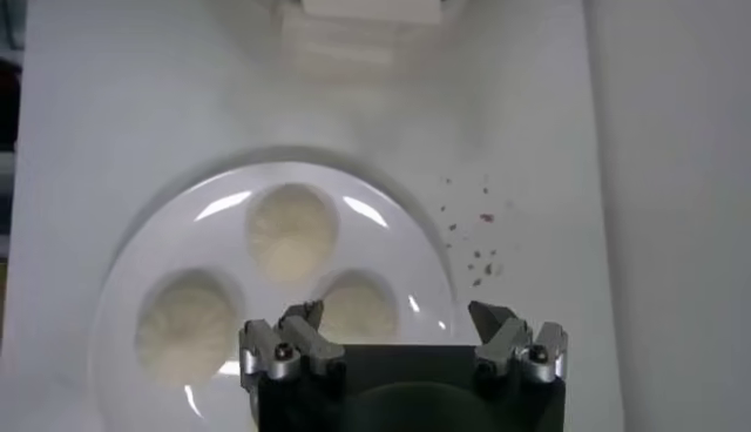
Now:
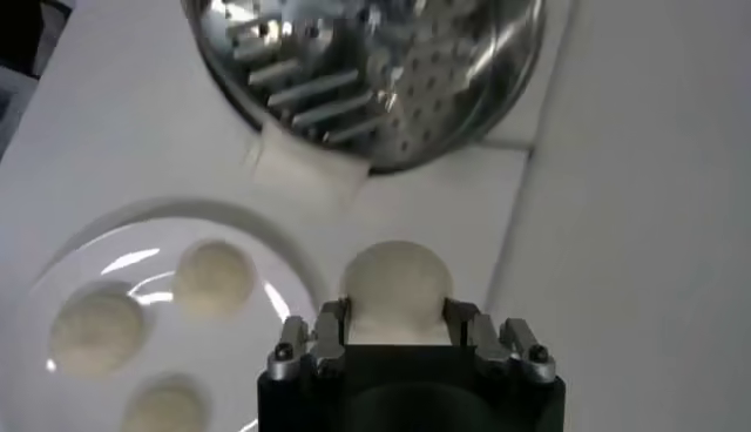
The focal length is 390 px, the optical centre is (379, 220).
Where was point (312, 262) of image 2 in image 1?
[391, 180]
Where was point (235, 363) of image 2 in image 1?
[351, 322]
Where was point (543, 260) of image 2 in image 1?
[653, 78]
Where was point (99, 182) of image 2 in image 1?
[126, 170]
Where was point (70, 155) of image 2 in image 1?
[85, 151]
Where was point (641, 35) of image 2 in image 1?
out of view
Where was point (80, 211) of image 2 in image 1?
[118, 209]
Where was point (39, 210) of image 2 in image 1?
[75, 223]
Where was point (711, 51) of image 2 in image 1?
out of view
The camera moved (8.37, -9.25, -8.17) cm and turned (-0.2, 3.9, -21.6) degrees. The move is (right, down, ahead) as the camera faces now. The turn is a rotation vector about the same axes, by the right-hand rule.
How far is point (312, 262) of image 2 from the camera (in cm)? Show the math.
In image 1: (391, 180)
Lens distortion: small
Without the rotation = (391, 180) rotated by (0.2, -3.9, 21.6) degrees = (379, 181)
Disparity in y = 181 - 262 = -81 px
Pixels from centre = 181 - 220 = -39 px
Depth = (focal length * move down - pixels from centre * move ahead) / disparity = (390 * (-9.25) - (-39) * (-8.17)) / (-81) = (-3607.5 - 318.63) / (-81) = -3926.13 / (-81) = 48.5 cm
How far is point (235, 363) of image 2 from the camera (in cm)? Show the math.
In image 1: (351, 322)
Lens distortion: small
Without the rotation = (351, 322) rotated by (0.2, -3.9, 21.6) degrees = (289, 299)
Disparity in y = 299 - 363 = -64 px
Pixels from centre = 299 - 220 = 79 px
Depth = (focal length * move down - pixels from centre * move ahead) / disparity = (390 * (-9.25) - 79 * (-8.17)) / (-64) = (-3607.5 - (-645.43)) / (-64) = -2962.07 / (-64) = 46.3 cm
